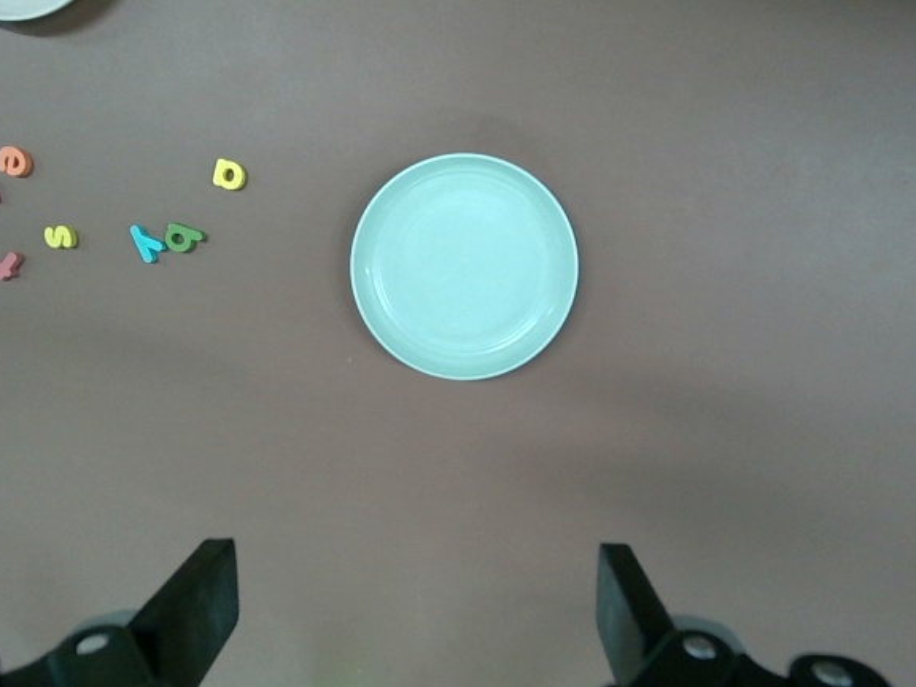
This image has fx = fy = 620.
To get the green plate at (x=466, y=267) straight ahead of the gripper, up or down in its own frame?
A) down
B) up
B
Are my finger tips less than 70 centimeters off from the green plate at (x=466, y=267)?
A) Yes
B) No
A
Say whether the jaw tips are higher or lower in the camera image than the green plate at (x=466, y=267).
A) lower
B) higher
A
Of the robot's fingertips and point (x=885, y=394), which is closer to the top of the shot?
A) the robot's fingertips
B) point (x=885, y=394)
B
